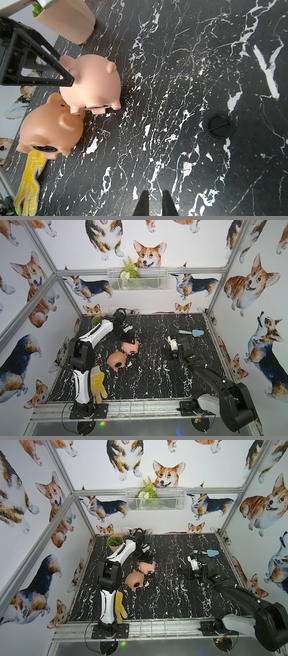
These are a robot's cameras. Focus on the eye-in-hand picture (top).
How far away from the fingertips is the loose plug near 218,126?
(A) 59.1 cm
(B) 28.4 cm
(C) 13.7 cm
C
